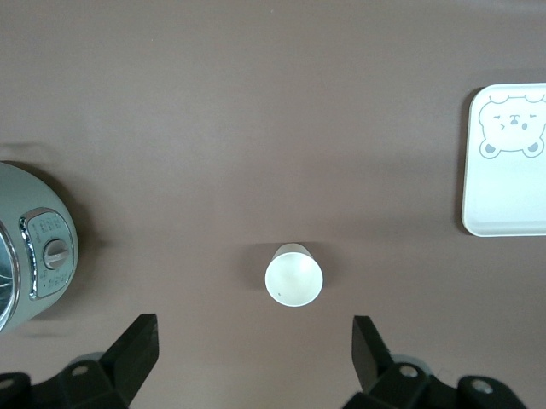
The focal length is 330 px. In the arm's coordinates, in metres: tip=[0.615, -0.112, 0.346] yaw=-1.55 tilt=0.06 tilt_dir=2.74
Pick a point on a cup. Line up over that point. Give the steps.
Cup: at (300, 287)
Where the gripper would land: (274, 215)
Offset right in the image ≈ 0.036 m
Offset up in the image ≈ -0.086 m
Image right, in the arm's axes = (cos(yaw), sin(yaw)) = (cos(-1.55), sin(-1.55)) = (0.021, -1.000)
Image up, in the arm's axes = (-sin(yaw), cos(yaw)) = (1.000, 0.021)
Move = offset right * image right + offset up * image up = 0.036 * (0.021, -1.000) + (-0.086) * (1.000, 0.021) = (-0.085, -0.038) m
Goal = tip + move = (0.615, -0.112) + (-0.085, -0.038) = (0.530, -0.150) m
Length of the move = sqrt((-0.085)^2 + (-0.038)^2) = 0.093 m
Lined up before the move (within 0.02 m)? 0.093 >= 0.02, so no
